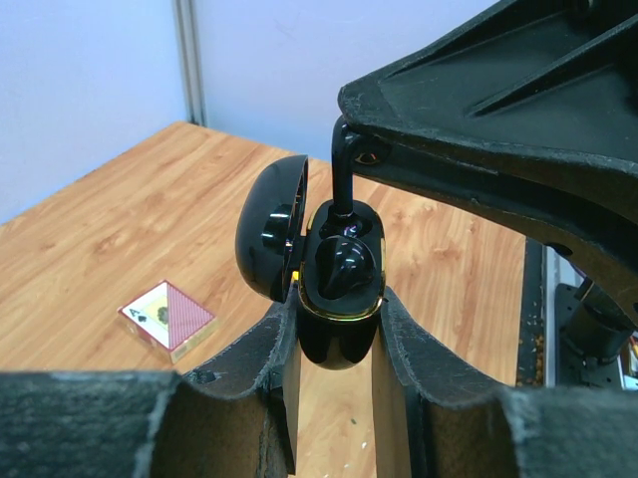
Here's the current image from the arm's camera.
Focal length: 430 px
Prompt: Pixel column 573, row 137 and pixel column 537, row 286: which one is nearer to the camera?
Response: Pixel column 573, row 137.

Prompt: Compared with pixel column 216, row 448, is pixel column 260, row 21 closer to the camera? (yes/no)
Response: No.

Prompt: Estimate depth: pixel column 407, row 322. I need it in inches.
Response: Roughly 4.3in.

